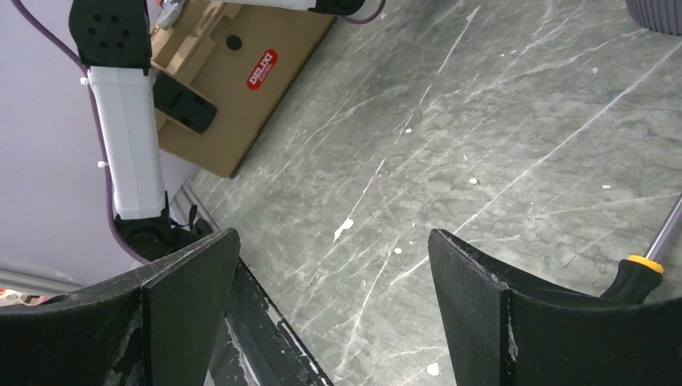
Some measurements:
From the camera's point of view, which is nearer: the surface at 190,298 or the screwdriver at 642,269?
The surface at 190,298.
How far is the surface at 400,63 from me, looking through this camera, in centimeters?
46.6 cm.
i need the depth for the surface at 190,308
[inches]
4.1 in.
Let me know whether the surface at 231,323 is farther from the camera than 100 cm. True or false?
False.
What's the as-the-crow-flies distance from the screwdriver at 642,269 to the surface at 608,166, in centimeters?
8.4 cm.
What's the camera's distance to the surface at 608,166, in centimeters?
24.8 cm.
